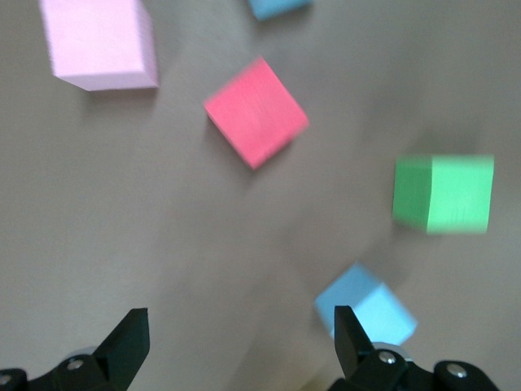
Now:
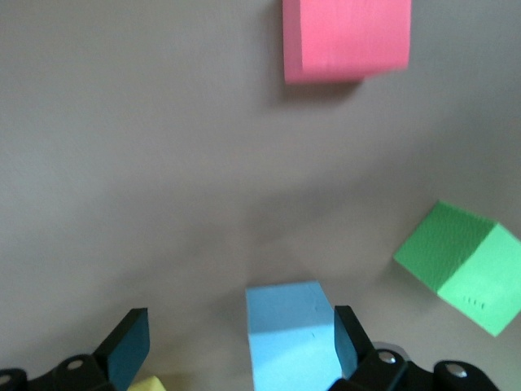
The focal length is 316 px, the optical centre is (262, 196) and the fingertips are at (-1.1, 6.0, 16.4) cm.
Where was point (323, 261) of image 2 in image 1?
[350, 248]
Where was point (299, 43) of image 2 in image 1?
[240, 152]
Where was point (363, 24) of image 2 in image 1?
[266, 116]
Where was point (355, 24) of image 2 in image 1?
[263, 121]
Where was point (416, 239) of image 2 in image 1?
[398, 191]
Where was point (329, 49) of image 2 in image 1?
[259, 144]
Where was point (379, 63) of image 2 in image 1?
[291, 130]
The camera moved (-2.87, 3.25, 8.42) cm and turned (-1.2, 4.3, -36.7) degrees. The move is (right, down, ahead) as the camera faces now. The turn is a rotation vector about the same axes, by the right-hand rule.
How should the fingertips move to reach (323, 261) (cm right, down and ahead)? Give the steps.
In image 1: (350, 248)
Lens distortion: small
With the camera's turn undone = (350, 248) rotated by (1.2, -4.3, 36.7) degrees = (281, 275)
Parallax in x = 281 - 323 = -42 px
Pixels from centre = 281 - 262 = 19 px
Depth = (focal length * move right - pixels from centre * move ahead) / parallax = (316 * (-2.87) - 19 * 8.42) / (-42) = (-906.92 - 159.98) / (-42) = -1066.9 / (-42) = 25.4 cm
Right of the camera = (x - centre x) * depth / focal length = (323 - 262) * 25.4 / 316 = 4.9 cm
Down from the camera = (y - centre y) * depth / focal length = (261 - 196) * 25.4 / 316 = 5.2 cm
Offset = (right, down, depth) - fingertips = (4.9, 5.2, 25.4) - (-1.1, 6.0, 16.4) = (6.0, -0.8, 9.0) cm
Between the fingers? no
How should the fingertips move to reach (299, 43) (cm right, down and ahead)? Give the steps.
In image 1: (240, 152)
Lens distortion: small
With the camera's turn undone = (240, 152) rotated by (1.2, -4.3, 36.7) degrees = (251, 134)
Parallax in y = 134 - 43 = 91 px
Pixels from centre = 134 - 196 = -62 px
Depth = (focal length * move down - pixels from centre * move ahead) / parallax = (316 * 3.25 - (-62) * 8.42) / 91 = (1027 - (-522.04)) / 91 = 1549.04 / 91 = 17.0 cm
Right of the camera = (x - centre x) * depth / focal length = (299 - 262) * 17.0 / 316 = 2.0 cm
Down from the camera = (y - centre y) * depth / focal length = (43 - 196) * 17.0 / 316 = -8.2 cm
Offset = (right, down, depth) - fingertips = (2.0, -8.2, 17.0) - (-1.1, 6.0, 16.4) = (3.1, -14.2, 0.6) cm
Between the fingers? no
